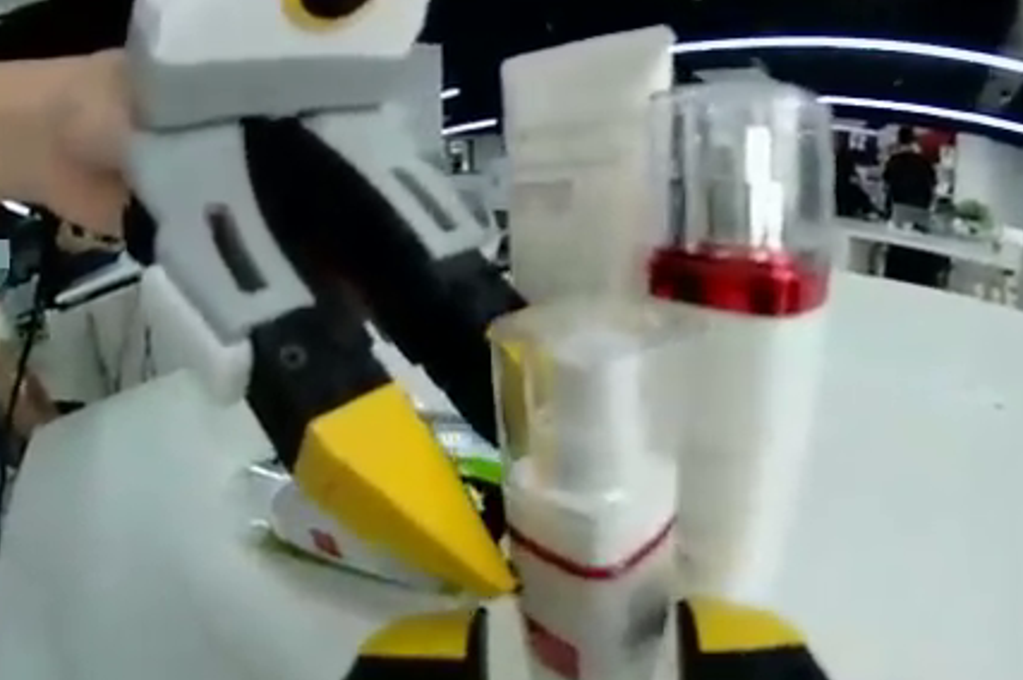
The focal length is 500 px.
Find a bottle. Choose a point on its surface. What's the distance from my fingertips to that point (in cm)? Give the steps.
Where the fingertips would meet: at (624, 587), depth ~ 12.8 cm
Bottle: at (590, 482), depth ~ 8.1 cm
Ahead = object depth - fingertip depth = 8.1 - 12.8 = -4.7 cm
Right of the fingertips ~ -1.0 cm
Down from the fingertips ~ -3.9 cm
Distance = sqrt(ahead**2 + right**2 + down**2) = sqrt((-4.7)**2 + (-1.0)**2 + (-3.9)**2) = 6.2 cm
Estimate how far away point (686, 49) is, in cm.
432.3
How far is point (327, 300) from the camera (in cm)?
8.8
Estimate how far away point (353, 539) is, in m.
0.171
